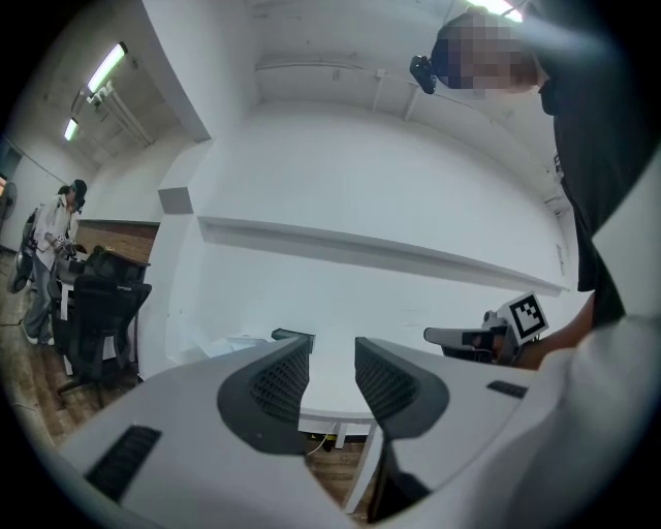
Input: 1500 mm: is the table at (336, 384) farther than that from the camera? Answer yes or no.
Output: no
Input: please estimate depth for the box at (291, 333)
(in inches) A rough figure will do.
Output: 35 in
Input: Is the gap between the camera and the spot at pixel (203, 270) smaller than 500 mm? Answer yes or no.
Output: no
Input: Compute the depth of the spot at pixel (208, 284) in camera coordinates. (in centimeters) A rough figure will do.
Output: 96 cm
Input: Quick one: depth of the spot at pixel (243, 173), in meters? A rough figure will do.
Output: 1.00 m
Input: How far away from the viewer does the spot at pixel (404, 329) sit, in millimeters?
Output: 973 mm
